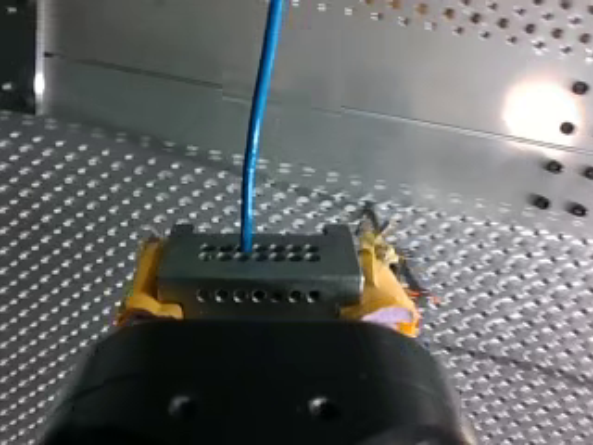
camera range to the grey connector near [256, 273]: 4.5 inches
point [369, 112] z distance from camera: 17.5 inches
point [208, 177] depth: 18.4 inches
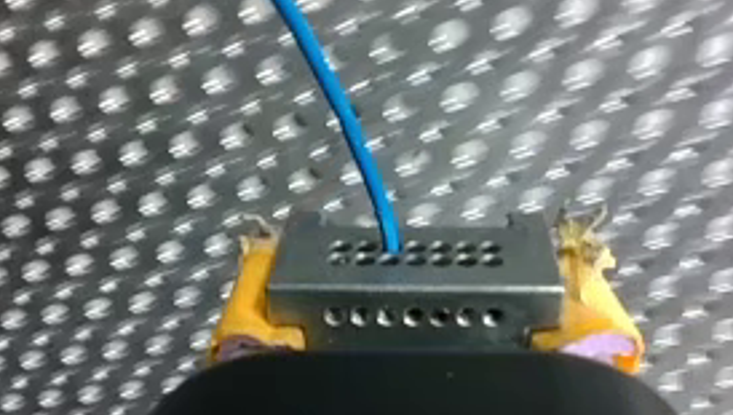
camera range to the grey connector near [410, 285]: 4.6 inches
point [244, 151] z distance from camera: 11.4 inches
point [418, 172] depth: 11.0 inches
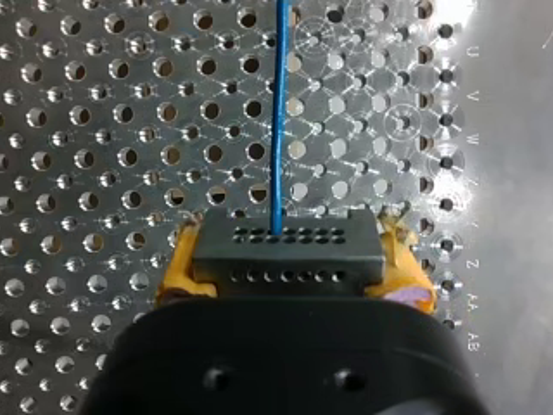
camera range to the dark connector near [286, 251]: 4.5 inches
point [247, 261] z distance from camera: 4.5 inches
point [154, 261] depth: 10.0 inches
